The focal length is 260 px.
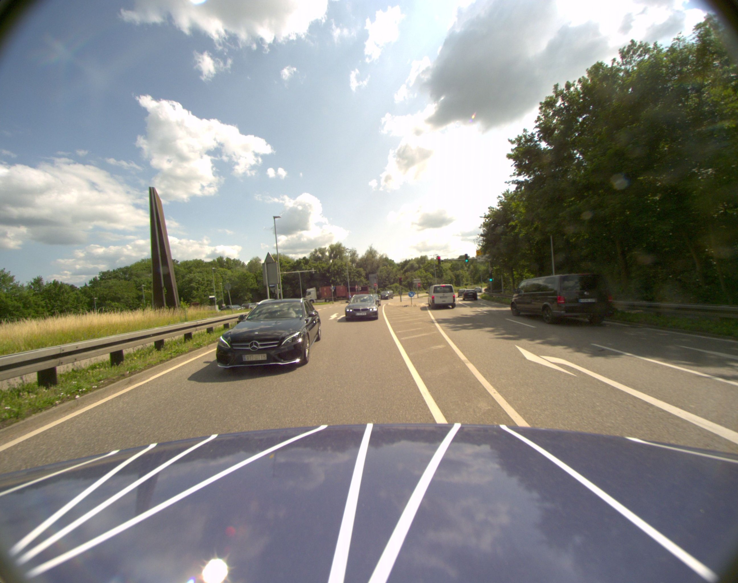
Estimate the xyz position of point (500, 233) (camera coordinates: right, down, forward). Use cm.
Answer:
(1263, -591, 2526)

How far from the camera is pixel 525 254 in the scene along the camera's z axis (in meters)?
29.0

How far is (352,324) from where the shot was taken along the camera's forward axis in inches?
535

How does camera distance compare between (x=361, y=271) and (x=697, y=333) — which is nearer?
(x=697, y=333)

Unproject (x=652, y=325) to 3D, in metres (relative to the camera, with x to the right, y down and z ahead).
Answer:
(9.66, 1.07, 8.89)

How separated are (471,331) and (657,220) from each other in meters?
11.0

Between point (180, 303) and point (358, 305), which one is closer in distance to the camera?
point (358, 305)

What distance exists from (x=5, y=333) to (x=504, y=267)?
41.4 meters

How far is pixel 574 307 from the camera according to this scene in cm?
874

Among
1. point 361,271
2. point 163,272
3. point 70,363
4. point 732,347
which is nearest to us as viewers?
point 70,363

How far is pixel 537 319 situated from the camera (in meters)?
12.9

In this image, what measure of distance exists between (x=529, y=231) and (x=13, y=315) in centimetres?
8380

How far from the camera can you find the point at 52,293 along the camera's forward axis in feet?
198

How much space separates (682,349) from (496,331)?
4478 millimetres

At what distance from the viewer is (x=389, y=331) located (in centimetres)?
1060

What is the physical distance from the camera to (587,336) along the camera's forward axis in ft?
27.1

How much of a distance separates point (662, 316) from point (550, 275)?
15.7 m

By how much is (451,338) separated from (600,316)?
16.3 feet

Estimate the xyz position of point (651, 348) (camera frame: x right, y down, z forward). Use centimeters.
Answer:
(705, 135, 650)

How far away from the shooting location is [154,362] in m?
6.33

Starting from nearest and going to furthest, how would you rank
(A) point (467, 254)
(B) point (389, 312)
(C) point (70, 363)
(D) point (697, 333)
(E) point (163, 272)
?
(C) point (70, 363) < (D) point (697, 333) < (B) point (389, 312) < (E) point (163, 272) < (A) point (467, 254)

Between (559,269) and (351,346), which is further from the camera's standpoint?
(559,269)

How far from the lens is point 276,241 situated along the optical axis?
881 inches
